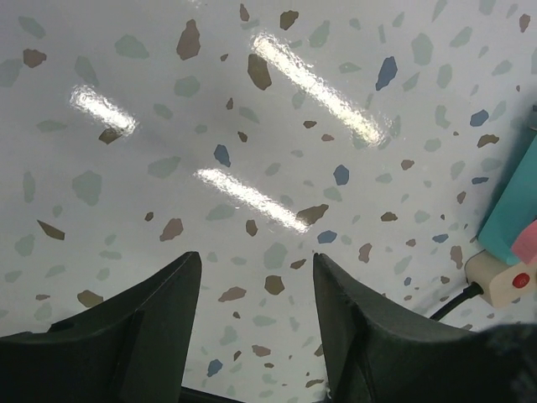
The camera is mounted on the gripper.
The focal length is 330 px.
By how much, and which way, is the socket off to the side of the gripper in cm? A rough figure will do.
right 21
